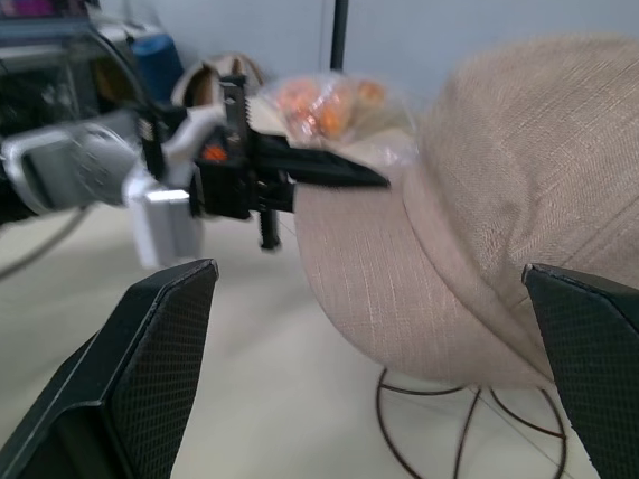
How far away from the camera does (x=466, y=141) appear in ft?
0.639

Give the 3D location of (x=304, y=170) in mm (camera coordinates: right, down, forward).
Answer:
(-9, -41, 267)

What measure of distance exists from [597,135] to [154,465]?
0.170 metres

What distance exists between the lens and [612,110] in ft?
0.528

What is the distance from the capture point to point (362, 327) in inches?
8.12

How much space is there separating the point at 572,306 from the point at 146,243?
232 mm

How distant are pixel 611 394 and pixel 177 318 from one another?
0.245 feet

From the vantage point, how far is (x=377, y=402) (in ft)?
1.234

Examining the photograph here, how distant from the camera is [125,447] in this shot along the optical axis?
0.196ft

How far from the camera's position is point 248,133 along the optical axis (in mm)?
271

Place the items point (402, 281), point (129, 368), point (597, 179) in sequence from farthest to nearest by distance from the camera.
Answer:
point (402, 281), point (597, 179), point (129, 368)

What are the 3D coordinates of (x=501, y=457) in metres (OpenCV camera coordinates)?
(0.145, 0.173, 0.348)

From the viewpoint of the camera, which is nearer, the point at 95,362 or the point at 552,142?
the point at 95,362

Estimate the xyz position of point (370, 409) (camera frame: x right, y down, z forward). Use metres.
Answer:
(0.044, 0.144, 0.372)

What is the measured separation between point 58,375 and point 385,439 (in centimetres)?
33.6

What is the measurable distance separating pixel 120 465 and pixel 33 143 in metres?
0.307

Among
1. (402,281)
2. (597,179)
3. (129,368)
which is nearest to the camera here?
(129,368)

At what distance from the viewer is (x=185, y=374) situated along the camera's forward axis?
0.079 m

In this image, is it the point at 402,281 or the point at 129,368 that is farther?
the point at 402,281

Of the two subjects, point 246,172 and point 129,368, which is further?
point 246,172

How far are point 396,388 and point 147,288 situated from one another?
0.346m

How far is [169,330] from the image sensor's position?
73 millimetres

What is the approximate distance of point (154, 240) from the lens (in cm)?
26.1
